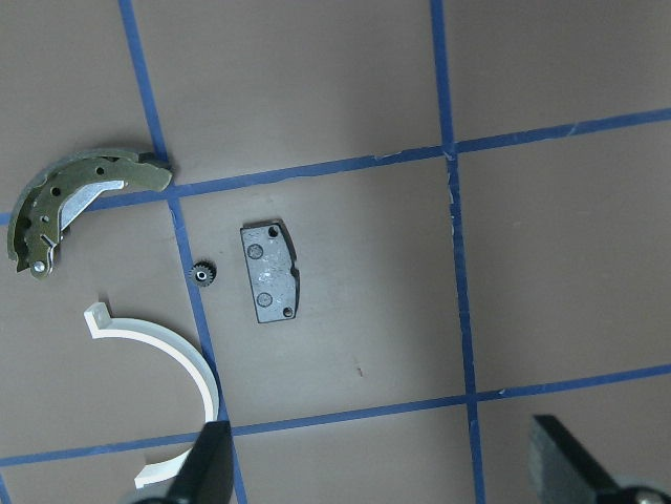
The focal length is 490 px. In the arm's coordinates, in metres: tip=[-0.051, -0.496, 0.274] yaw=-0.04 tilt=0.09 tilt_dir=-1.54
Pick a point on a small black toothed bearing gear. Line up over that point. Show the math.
Small black toothed bearing gear: at (203, 272)
Spot straight below the gripper: (352, 255)
Error right in the image ≈ -0.131 m
Error up in the image ≈ -0.009 m
Image right, in the arm's axes = (cos(yaw), sin(yaw)) = (cos(-0.04), sin(-0.04)) = (0.999, -0.040)
Image up, in the arm's axes = (-sin(yaw), cos(yaw)) = (0.040, 0.999)
Move = error right × image right + error up × image up = -0.131 × (0.999, -0.040) + (-0.009) × (0.040, 0.999) = (-0.131, -0.004) m
New position = tip + move = (-0.051, -0.496) + (-0.131, -0.004) = (-0.182, -0.500) m
Length of the move = √((-0.131)² + (-0.004)²) = 0.131 m
Lined up before moving (within 0.02 m)? 0.131 ≥ 0.02, so no
